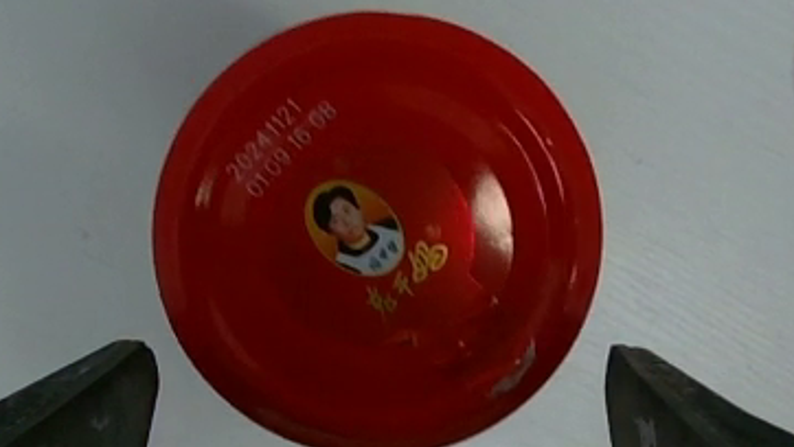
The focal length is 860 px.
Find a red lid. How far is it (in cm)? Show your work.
Location: (382, 224)
Edges: (154, 234), (599, 234)
Size in pixels = 599 - 154 = 445 px
Real size ≈ 6.8 cm
Distance from the camera = focal length * real size / size in pixels = 860 * 6.8 / 445 = 13.1 cm
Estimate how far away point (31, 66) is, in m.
0.25
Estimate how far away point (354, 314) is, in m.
0.13
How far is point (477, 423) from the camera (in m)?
0.14
